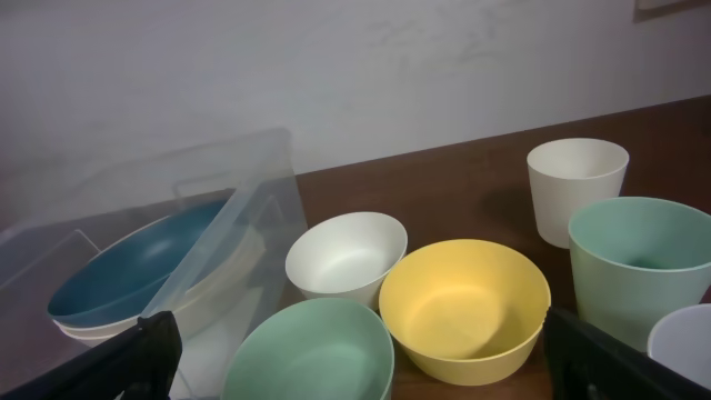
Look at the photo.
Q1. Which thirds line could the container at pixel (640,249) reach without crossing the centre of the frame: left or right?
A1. right

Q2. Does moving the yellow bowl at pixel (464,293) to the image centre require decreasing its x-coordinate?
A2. yes

